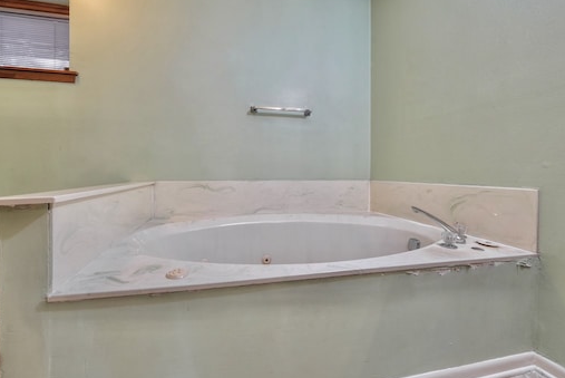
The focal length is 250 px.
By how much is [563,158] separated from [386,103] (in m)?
0.95

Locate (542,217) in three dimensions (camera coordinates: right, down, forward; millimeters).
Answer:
(925, 98, 979)

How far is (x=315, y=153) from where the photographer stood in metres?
1.74

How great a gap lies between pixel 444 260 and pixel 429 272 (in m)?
0.07

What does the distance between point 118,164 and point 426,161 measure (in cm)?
178

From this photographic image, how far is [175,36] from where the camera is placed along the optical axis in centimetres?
143

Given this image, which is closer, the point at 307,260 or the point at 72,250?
the point at 72,250

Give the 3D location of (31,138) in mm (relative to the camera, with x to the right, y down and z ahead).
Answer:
(-1407, -282, 1246)

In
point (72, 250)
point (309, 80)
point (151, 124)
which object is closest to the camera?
point (72, 250)

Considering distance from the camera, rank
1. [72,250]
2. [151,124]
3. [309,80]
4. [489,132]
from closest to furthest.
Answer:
1. [72,250]
2. [489,132]
3. [151,124]
4. [309,80]

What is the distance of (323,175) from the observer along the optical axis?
1769 millimetres

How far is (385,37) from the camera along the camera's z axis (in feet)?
5.44

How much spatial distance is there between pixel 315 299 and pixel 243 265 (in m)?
0.23

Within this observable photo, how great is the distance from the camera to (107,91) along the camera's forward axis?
1342 mm

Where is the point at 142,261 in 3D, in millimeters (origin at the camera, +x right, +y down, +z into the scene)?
(-451, 228, 762)

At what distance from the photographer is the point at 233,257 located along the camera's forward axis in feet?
4.46

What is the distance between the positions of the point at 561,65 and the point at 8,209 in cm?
169

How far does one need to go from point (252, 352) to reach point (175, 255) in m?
0.65

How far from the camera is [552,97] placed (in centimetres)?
92

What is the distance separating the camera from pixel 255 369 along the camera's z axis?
69cm

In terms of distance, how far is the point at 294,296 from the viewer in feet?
2.34

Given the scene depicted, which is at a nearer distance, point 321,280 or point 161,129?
point 321,280

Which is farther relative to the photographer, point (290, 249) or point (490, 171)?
point (290, 249)
